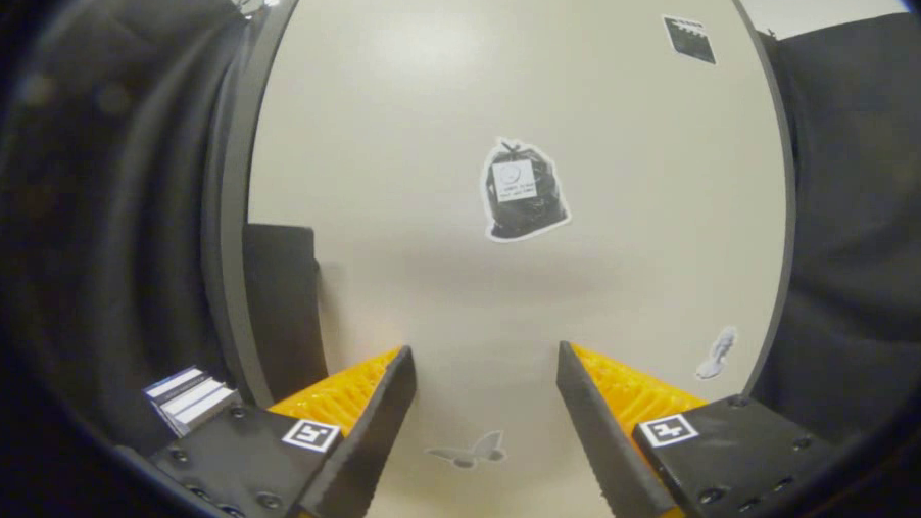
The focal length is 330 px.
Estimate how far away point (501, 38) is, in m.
0.17
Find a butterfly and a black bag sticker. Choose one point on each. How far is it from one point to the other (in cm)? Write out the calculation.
Butterfly: at (486, 450), depth ≈ 15.7 cm
Black bag sticker: at (522, 187), depth ≈ 16.4 cm
Gap in the image plane ≈ 18.2 cm
Depth gap = 16.4 - 15.7 = 0.7 cm
Total distance = √(gap in the image plane² + depth gap²) = √(18.2² + 0.7²) = 18.2 cm
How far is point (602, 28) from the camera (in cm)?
17.4
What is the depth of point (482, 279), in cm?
16.0
